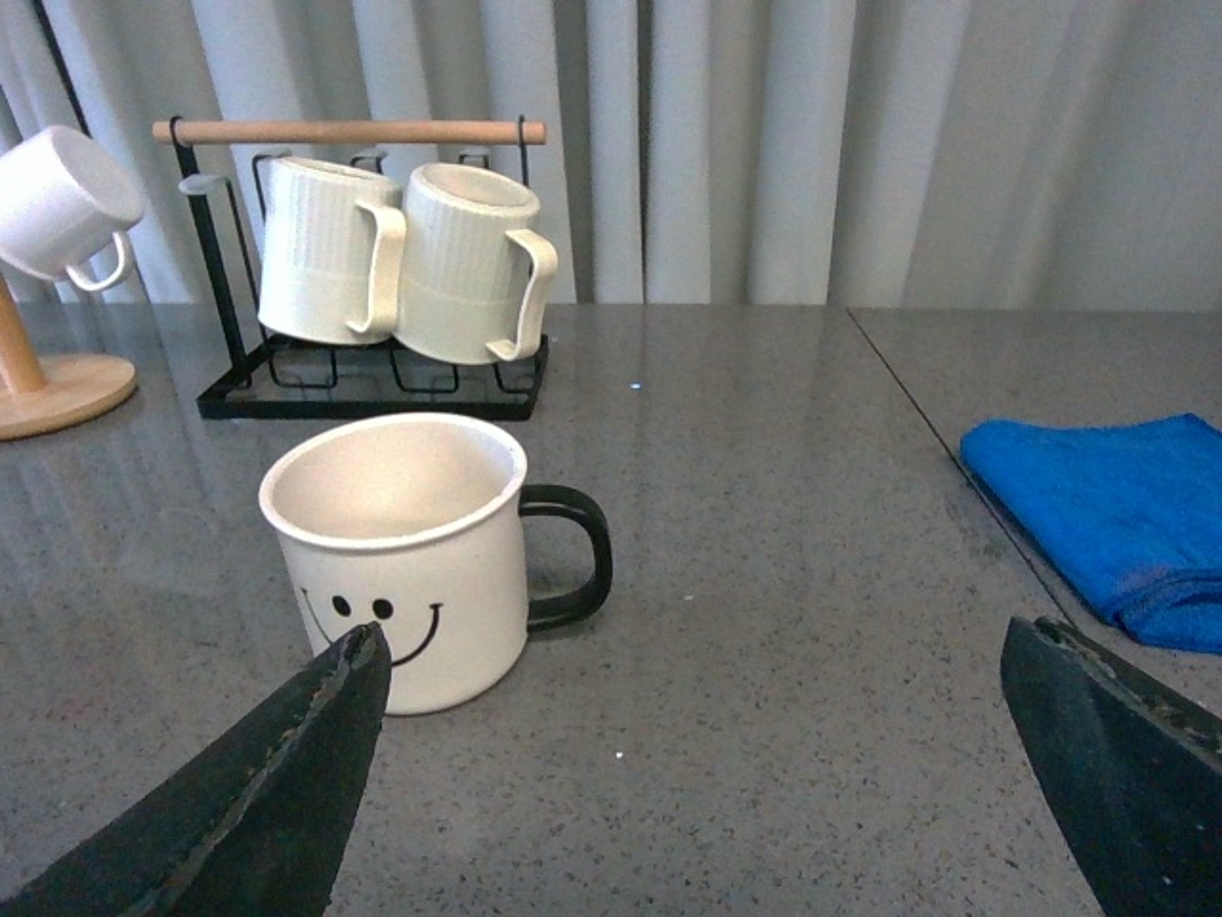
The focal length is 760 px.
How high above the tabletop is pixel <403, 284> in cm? 9.8
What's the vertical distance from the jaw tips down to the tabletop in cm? 15.7
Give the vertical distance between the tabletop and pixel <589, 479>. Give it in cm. 0.0
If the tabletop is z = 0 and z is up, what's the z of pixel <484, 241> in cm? 12.5
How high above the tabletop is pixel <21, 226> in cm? 12.5
